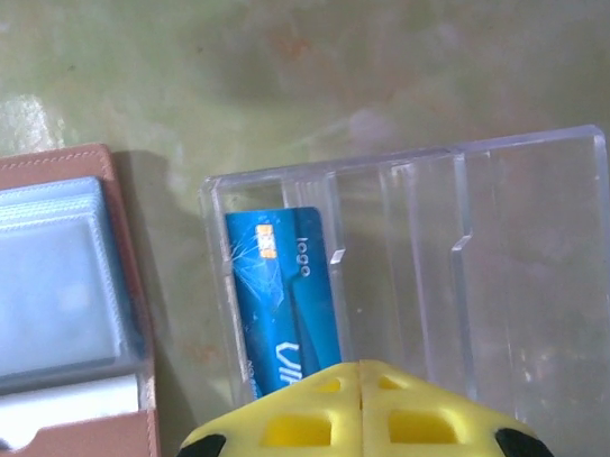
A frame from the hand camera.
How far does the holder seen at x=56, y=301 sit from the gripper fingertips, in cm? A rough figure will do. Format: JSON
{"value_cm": 12}
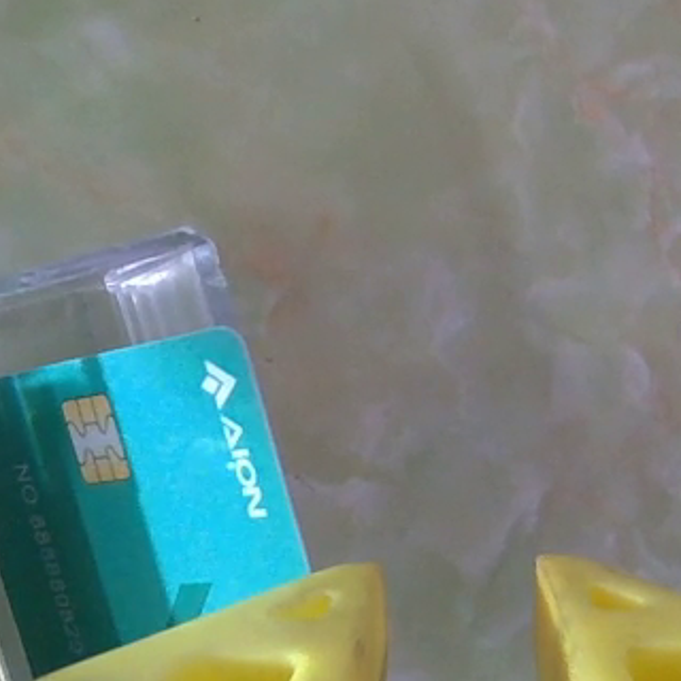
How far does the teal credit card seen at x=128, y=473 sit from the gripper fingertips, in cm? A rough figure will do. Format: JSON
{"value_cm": 4}
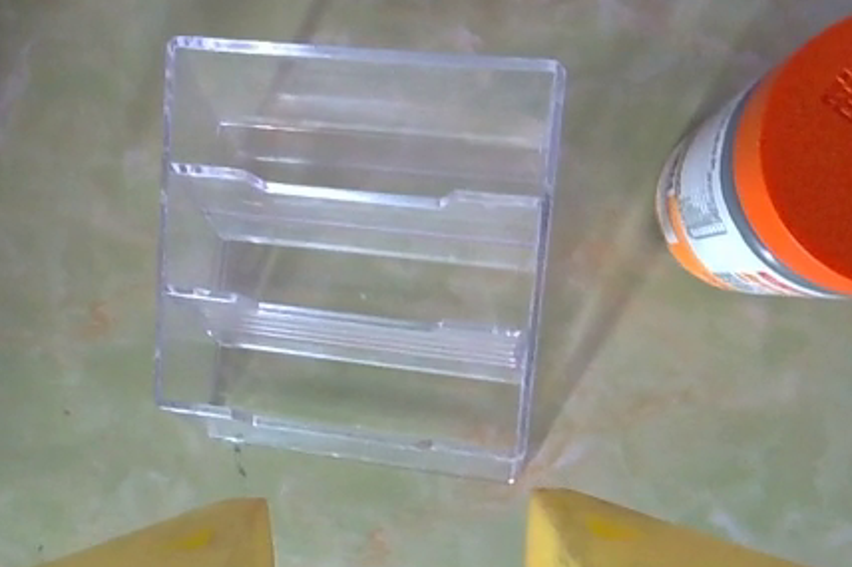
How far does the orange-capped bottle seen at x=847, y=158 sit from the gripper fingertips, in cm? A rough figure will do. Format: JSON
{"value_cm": 10}
